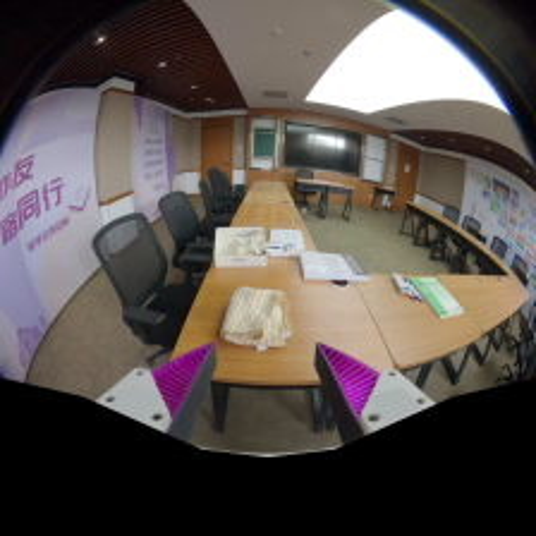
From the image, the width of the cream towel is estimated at 17.9 cm.
